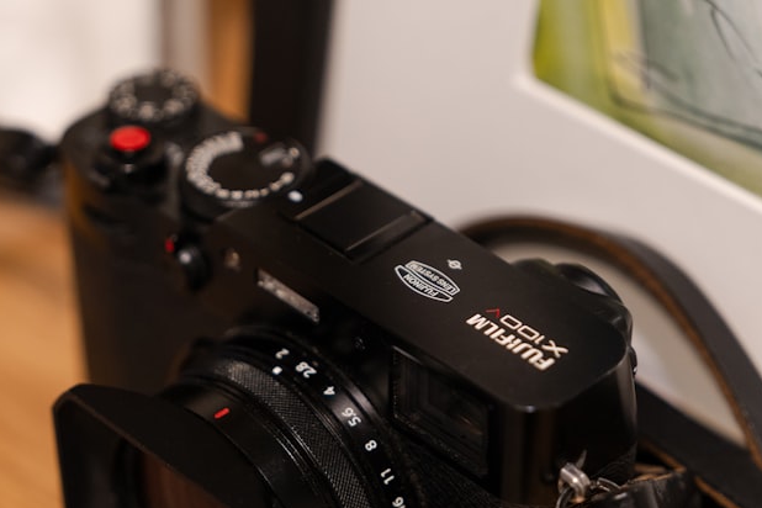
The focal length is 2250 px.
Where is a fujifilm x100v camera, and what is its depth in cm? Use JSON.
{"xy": [322, 411], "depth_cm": 34.7}
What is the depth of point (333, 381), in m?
0.349
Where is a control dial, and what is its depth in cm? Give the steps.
Pixel: (241, 170)
Opposite edges: (184, 185), (306, 153)
Apparent span = sqrt((306 - 184)**2 + (185 - 153)**2) = 126 px
Actual span ~ 2.1 cm
Distance = focal length * actual span / apparent span = 2250 * 2.1 / 126 = 37.5 cm
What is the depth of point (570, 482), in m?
0.329
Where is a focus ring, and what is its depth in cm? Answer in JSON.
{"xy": [332, 477], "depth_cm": 34.4}
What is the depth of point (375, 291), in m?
0.341
